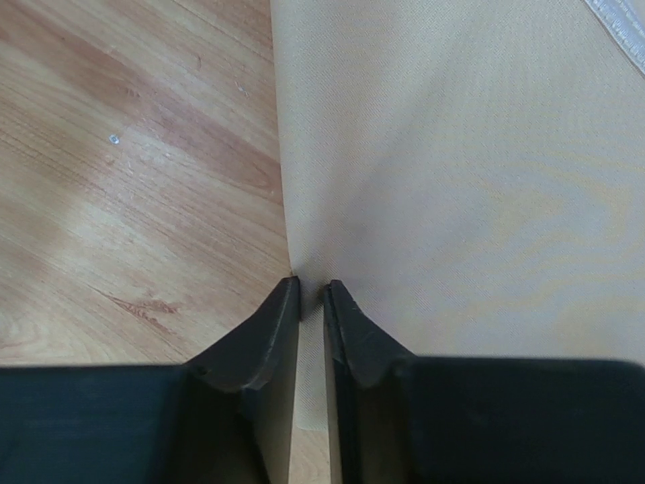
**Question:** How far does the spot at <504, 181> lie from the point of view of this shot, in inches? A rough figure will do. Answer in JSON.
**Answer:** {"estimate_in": 6}

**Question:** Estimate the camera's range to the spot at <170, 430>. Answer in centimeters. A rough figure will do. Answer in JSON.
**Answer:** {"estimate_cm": 3}

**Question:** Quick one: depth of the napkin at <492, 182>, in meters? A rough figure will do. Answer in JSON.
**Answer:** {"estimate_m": 0.15}

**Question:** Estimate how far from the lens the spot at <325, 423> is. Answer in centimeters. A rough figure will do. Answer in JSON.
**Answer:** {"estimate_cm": 17}

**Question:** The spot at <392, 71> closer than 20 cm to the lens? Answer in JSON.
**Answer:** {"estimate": true}

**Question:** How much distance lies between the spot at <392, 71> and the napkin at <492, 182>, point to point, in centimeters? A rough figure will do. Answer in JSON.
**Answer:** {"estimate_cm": 5}

